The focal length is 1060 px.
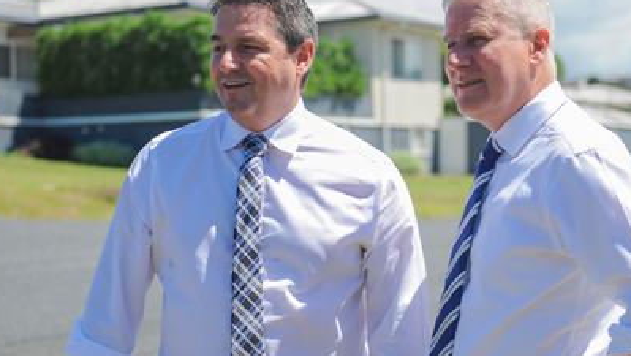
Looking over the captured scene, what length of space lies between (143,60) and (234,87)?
31127 millimetres

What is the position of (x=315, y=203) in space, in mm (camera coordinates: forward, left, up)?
(3061, 0, -72)

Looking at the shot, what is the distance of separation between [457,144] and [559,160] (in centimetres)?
3790

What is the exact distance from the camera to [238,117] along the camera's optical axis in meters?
3.10

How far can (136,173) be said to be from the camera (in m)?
3.15

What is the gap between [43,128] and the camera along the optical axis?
3563cm

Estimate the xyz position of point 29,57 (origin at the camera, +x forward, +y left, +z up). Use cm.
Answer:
(3695, 998, 419)

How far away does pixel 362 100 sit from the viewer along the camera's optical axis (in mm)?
37335

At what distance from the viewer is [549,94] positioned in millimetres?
2775

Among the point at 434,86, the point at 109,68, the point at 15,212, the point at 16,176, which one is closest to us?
the point at 15,212

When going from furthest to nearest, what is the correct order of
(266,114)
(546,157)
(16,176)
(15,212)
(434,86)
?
1. (434,86)
2. (16,176)
3. (15,212)
4. (266,114)
5. (546,157)

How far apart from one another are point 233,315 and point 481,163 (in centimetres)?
80

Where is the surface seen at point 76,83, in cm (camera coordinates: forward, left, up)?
(3511, 790, 314)

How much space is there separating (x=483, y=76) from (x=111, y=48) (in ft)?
108

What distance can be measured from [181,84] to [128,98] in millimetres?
2079

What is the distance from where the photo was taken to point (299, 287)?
3.00 metres

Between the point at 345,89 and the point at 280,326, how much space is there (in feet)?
111

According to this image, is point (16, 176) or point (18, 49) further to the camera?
point (18, 49)

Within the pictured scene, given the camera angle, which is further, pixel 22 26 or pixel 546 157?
pixel 22 26

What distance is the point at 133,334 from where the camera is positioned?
3137 mm

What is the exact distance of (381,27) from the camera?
37933 mm

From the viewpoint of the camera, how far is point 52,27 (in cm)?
3583

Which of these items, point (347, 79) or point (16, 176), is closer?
point (16, 176)
